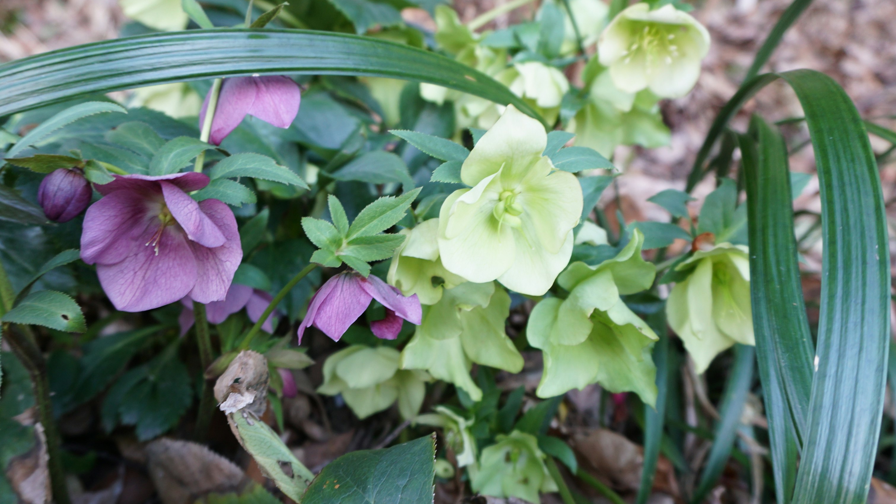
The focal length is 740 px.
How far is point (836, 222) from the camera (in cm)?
28.6
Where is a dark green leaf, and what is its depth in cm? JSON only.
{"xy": [180, 65], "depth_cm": 28.9}
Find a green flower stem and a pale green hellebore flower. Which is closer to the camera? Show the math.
Green flower stem: at (53, 445), depth ≈ 33.5 cm
Pale green hellebore flower: at (512, 210), depth ≈ 28.1 cm
Compare the depths: 28.1 < 33.5
Closer to the camera: pale green hellebore flower
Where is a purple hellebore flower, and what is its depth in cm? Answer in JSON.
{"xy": [160, 242], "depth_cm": 28.4}
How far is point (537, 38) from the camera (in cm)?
41.7
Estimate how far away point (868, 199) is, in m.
0.286
